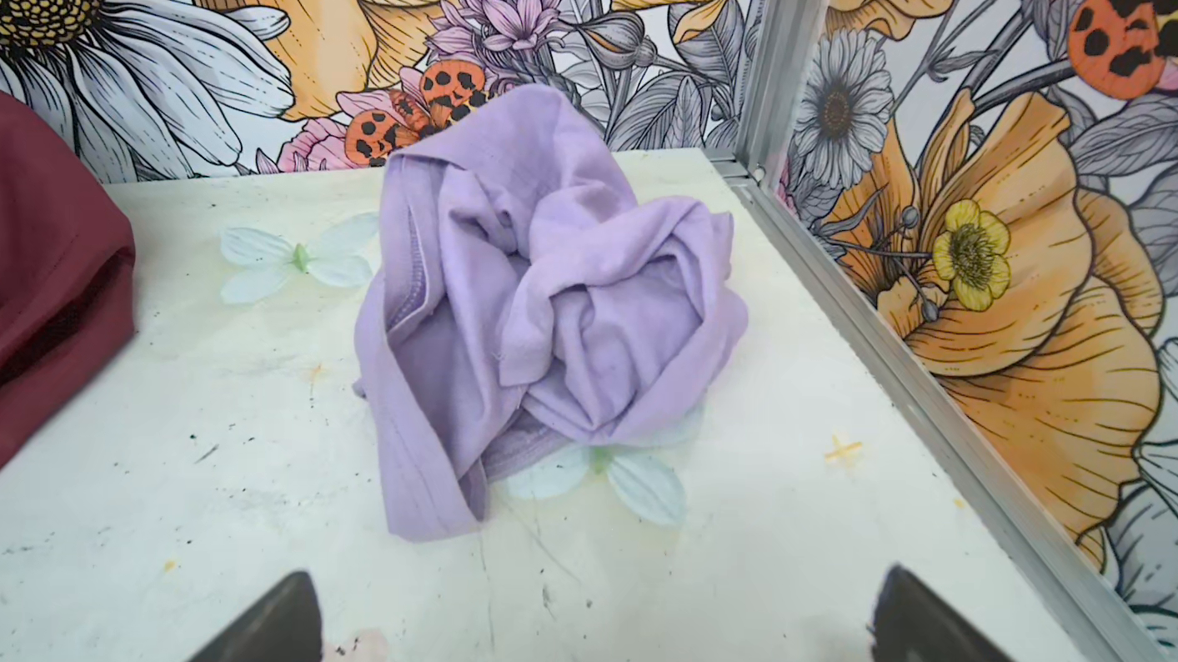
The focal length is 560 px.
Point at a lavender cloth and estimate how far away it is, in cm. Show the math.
Location: (553, 319)
Opposite edges: (362, 377), (700, 202)
Size in pixels = √((700 - 362)² + (377 - 202)²) = 381 px
Physical size ≈ 15.6 cm
Depth = focal length × physical size / size in pixels = 560 × 15.6 / 381 = 22.9 cm
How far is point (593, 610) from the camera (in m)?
0.223
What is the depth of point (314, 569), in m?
0.229
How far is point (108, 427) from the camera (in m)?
0.271
